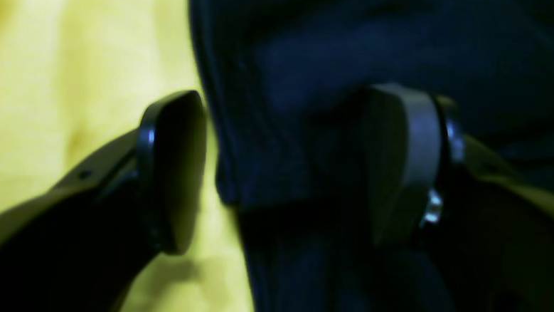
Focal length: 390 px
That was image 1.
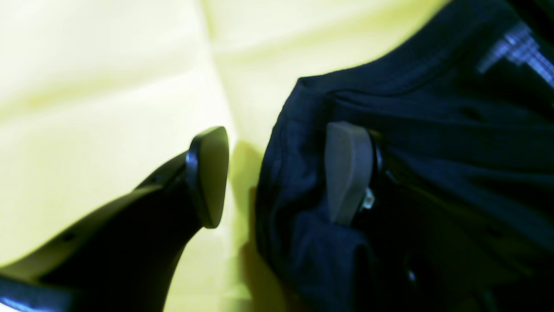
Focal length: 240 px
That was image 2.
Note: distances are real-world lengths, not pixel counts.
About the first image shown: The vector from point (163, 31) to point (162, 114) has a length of 4.3 centimetres.
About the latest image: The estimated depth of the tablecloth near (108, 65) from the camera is 14.5 centimetres.
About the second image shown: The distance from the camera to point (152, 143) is 13.0 centimetres.
